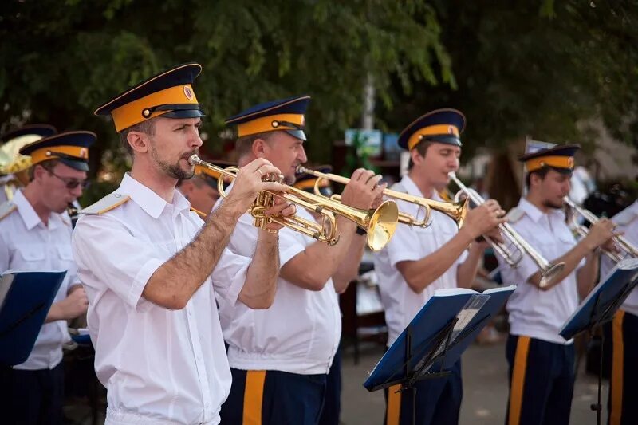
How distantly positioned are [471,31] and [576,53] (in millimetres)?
1632

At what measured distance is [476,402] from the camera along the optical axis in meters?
7.58

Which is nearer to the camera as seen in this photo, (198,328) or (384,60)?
(198,328)

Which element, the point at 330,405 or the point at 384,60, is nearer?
the point at 330,405

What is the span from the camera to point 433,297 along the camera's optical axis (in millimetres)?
3158

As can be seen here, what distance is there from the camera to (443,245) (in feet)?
14.5

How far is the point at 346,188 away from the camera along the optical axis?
368cm

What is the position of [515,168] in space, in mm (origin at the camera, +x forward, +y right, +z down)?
(13406, 3265, -728)

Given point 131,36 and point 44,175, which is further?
point 131,36

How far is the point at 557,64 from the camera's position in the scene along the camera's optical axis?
28.3ft

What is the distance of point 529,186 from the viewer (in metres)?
5.63

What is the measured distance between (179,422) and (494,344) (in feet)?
26.1

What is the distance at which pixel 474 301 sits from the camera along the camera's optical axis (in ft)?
11.2

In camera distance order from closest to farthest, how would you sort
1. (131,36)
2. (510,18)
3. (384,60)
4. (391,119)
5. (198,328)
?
(198,328)
(131,36)
(384,60)
(510,18)
(391,119)

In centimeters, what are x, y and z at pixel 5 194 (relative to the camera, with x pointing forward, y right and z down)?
(591, -230, -13)

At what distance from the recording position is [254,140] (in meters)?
4.05

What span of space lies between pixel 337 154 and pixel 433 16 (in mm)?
1813

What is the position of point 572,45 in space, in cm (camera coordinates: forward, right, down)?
(766, 240, -159)

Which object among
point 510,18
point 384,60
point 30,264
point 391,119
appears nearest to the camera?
point 30,264

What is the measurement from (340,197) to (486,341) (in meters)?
6.78

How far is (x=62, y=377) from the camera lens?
451 cm

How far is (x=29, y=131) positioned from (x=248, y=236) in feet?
10.5

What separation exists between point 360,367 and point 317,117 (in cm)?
296
